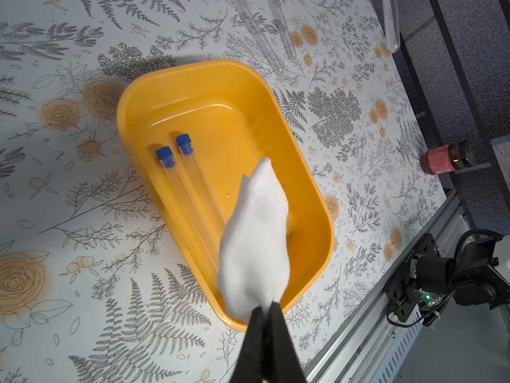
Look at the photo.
Query: Along the gripper's pointing direction, how far is the fingertip plane from the yellow tray @ (253, 109)?
Result: Roughly 22.8 cm
Query: Should the hand be moved left or right to match up with the yellow tray @ (253, 109)?
Result: Left
Query: How far vertically does the yellow tray @ (253, 109) sit from the gripper's forward line, in the gripper's own frame?
Result: Up 5.0 cm
